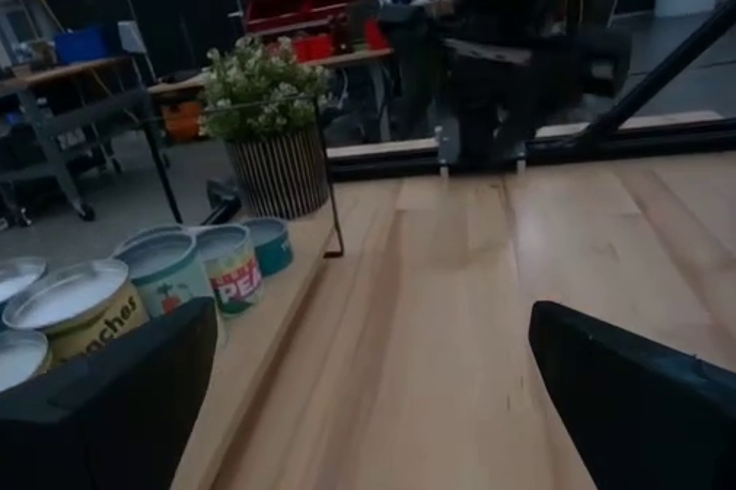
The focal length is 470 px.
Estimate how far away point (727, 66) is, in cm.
344.6
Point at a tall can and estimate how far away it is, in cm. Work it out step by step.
Location: (226, 248)
Edges: (219, 226), (245, 311)
Span in the image = √((245 - 219)² + (311 - 226)²) = 89 px
Actual span ≈ 8.0 cm
Distance from the camera = focal length × actual span / span in the image = 470 × 8.0 / 89 = 42.2 cm
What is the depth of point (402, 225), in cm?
58.5
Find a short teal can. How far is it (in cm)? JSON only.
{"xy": [268, 229], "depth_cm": 46.4}
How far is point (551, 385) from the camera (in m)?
0.099
